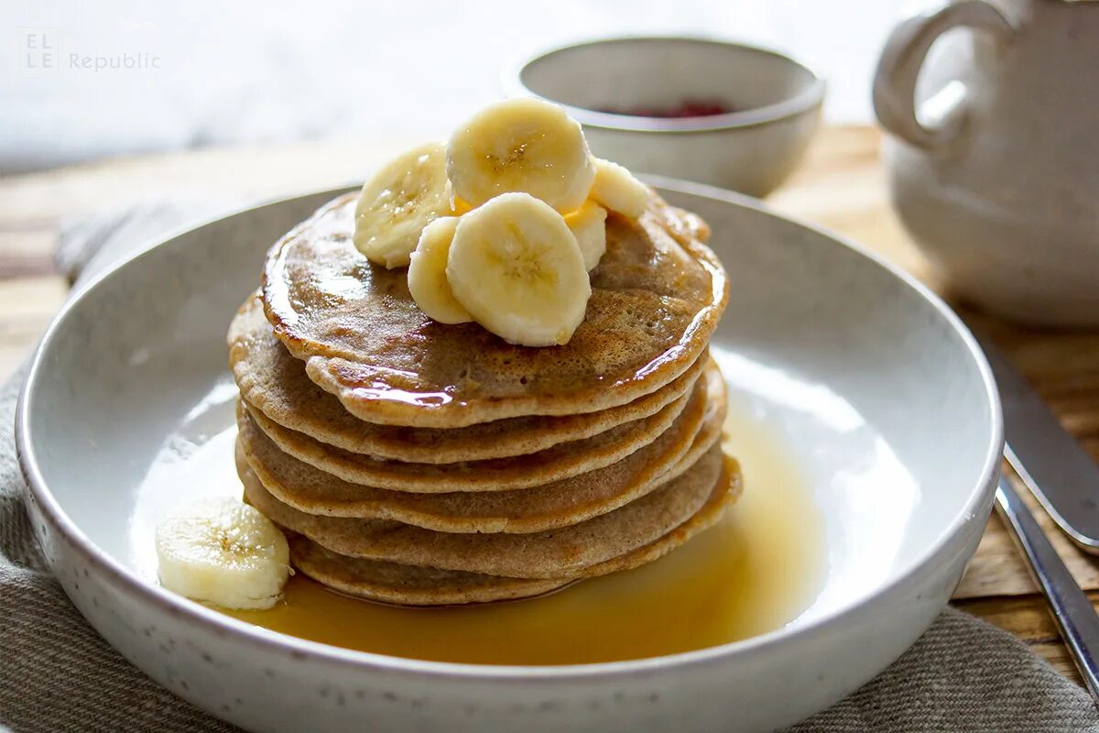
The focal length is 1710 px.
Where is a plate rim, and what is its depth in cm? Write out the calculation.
Pixel: (462, 668)
Edge pixels: (46, 514), (993, 491)
Span in pixels = sqrt((993 - 46)^2 + (514 - 491)^2) = 947 px
Real span: about 19.3 cm
Distance from the camera = focal length * real span / span in pixels = 1710 * 19.3 / 947 = 34.9 cm
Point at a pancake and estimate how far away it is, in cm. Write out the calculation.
Pixel: (491, 502)
Edge pixels: (274, 496), (719, 436)
Span in pixels = sqrt((719 - 274)^2 + (496 - 436)^2) = 449 px
Real span: about 10.3 cm
Distance from the camera = focal length * real span / span in pixels = 1710 * 10.3 / 449 = 39.2 cm
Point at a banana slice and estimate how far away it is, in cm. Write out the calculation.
Pixel: (518, 270)
Edge pixels: (478, 208), (566, 342)
Span in pixels = sqrt((566 - 478)^2 + (342 - 208)^2) = 160 px
Real span: about 3.5 cm
Distance from the camera = focal length * real span / span in pixels = 1710 * 3.5 / 160 = 37.4 cm
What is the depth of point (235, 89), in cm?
79.8
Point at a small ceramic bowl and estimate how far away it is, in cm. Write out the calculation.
Pixel: (671, 83)
Edge pixels: (506, 75), (814, 130)
Span in pixels = sqrt((814 - 506)^2 + (130 - 75)^2) = 313 px
Real span: about 11.2 cm
Distance from the camera = focal length * real span / span in pixels = 1710 * 11.2 / 313 = 61.2 cm
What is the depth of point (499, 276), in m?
0.376
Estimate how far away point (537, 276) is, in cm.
37.9
